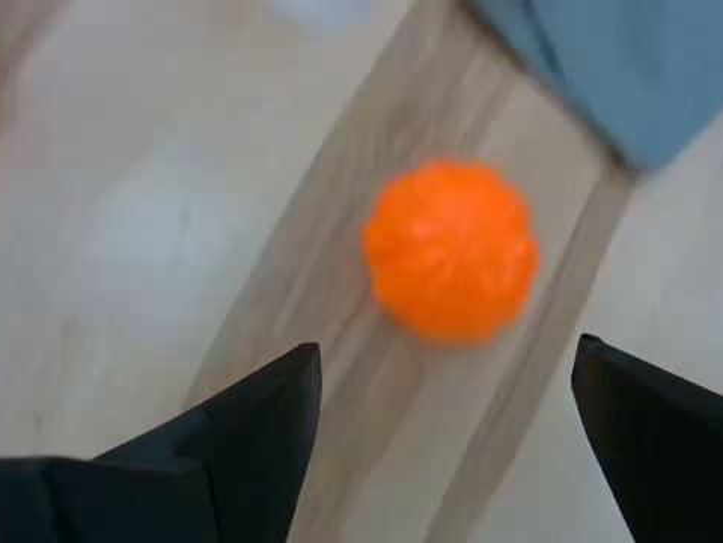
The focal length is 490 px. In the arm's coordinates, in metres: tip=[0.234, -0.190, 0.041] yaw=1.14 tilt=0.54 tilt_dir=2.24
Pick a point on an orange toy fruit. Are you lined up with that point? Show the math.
Orange toy fruit: pixel (451, 248)
Going straight down, the gripper lands at: (390, 356)
Gap right in the image ≈ 0.008 m
Gap up in the image ≈ 0.029 m
Image right, in the arm's axes = (cos(yaw), sin(yaw)) = (cos(1.14), sin(1.14)) = (0.418, 0.909)
Image up, in the arm's axes = (-sin(yaw), cos(yaw)) = (-0.909, 0.418)
Move = gap right · image right + gap up · image up = 0.008 · (0.418, 0.909) + 0.029 · (-0.909, 0.418) = (-0.023, 0.019) m
Goal = tip + move = (0.234, -0.190) + (-0.023, 0.019) = (0.211, -0.171) m
Distance to move = √((-0.023)² + 0.019²) = 0.030 m
Lined up (within 0.02 m)? 0.030 ≥ 0.02, so no
